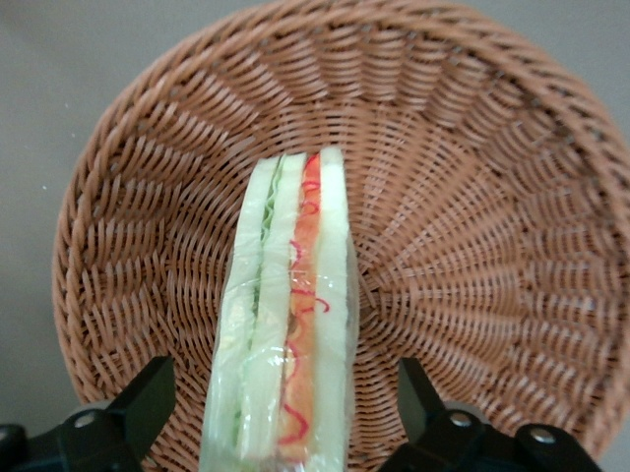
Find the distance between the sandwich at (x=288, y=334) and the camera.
About 14 cm.
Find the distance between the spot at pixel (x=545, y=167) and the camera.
About 18 cm.
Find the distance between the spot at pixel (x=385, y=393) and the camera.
About 24 cm.
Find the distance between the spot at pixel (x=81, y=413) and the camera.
About 11 cm.
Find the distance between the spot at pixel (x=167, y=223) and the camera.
About 23 cm.
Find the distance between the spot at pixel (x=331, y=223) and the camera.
About 16 cm.
